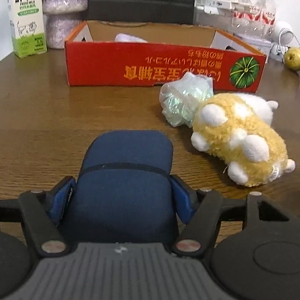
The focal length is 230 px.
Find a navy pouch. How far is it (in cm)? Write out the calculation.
Position in the image: (126, 173)
Endpoints: (73, 187), (170, 186)
Apparent span = sqrt((170 - 73)^2 + (187 - 186)^2) = 97 px
Physical span: about 5.8 cm
Depth = focal length * physical span / apparent span = 230 * 5.8 / 97 = 13.8 cm
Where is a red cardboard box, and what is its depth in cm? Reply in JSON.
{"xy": [162, 68], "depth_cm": 33.4}
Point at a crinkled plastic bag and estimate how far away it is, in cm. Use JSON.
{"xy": [184, 99], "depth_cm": 23.2}
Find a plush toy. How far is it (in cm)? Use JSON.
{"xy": [239, 139], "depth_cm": 16.8}
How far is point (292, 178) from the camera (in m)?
0.187
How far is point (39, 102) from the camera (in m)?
0.307
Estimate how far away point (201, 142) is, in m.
0.201
